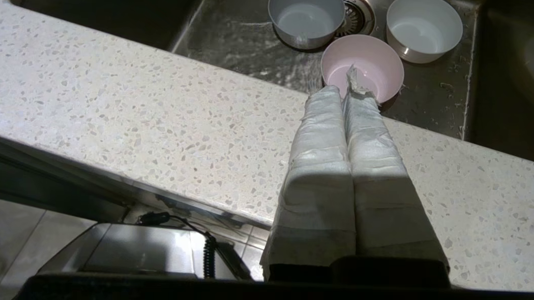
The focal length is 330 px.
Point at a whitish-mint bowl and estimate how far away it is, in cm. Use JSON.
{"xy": [423, 26], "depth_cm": 56.8}
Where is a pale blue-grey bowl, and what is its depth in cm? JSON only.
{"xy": [306, 12], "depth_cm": 57.0}
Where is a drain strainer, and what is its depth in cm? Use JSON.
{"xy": [356, 18], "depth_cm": 58.1}
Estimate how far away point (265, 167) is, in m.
0.212
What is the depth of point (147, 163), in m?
0.208
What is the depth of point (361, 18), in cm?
58.1
